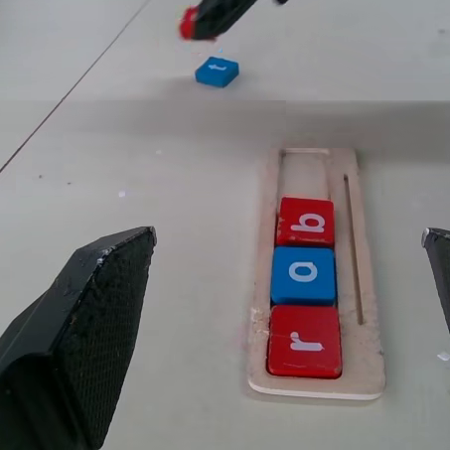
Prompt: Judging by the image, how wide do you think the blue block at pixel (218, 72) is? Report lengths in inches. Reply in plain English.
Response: The true width of the blue block at pixel (218, 72) is 1.4in.

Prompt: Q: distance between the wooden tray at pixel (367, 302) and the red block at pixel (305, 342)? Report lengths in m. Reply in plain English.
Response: The straight-line distance between the wooden tray at pixel (367, 302) and the red block at pixel (305, 342) is 0.039m.

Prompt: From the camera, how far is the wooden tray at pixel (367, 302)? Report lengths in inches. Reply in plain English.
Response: Seen from the camera, the wooden tray at pixel (367, 302) lies at a depth of 7.4in.

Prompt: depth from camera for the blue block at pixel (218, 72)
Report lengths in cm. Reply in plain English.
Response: Measured from the camera, the blue block at pixel (218, 72) is 34.1cm away.

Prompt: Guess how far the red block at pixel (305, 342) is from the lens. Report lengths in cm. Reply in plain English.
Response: The red block at pixel (305, 342) has a depth from the camera of 17.2cm.

